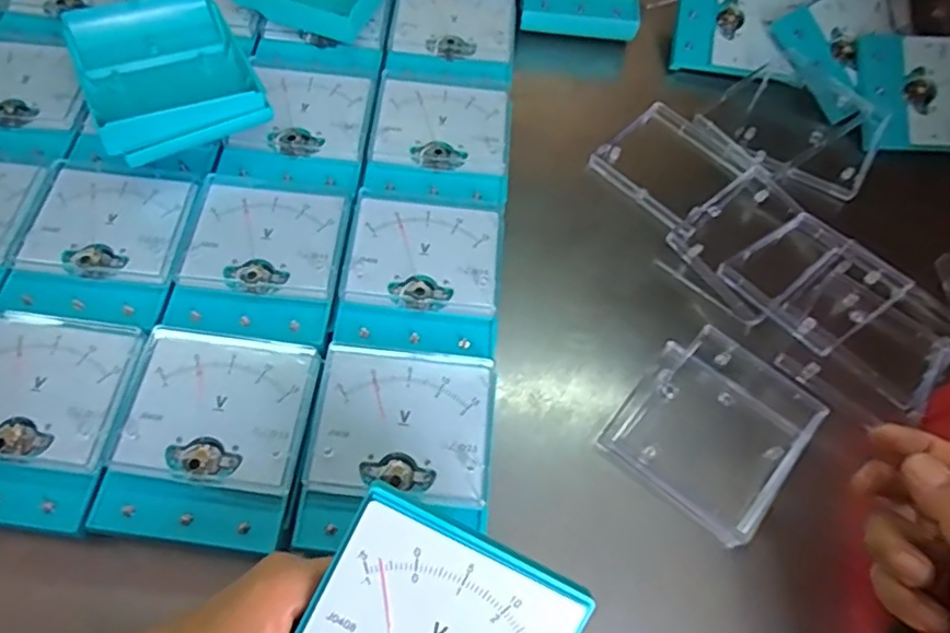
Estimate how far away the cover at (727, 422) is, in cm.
39.1
